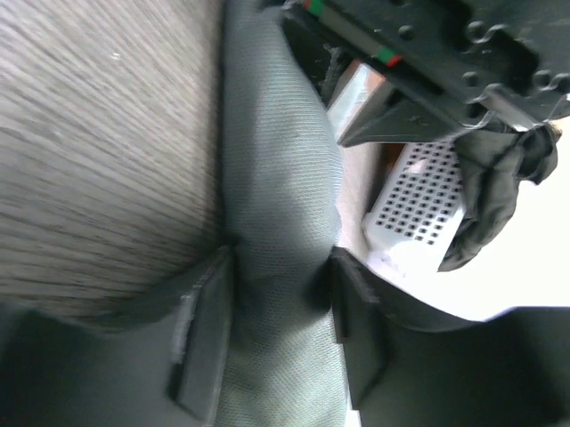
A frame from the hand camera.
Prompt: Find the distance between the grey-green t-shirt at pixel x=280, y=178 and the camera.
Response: 0.123 m

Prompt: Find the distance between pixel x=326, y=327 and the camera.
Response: 0.143 m

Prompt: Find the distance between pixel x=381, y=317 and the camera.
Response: 0.074 m

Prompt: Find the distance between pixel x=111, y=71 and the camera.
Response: 0.086 m

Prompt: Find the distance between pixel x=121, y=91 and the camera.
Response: 0.090 m

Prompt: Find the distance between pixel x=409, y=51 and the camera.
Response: 0.089 m

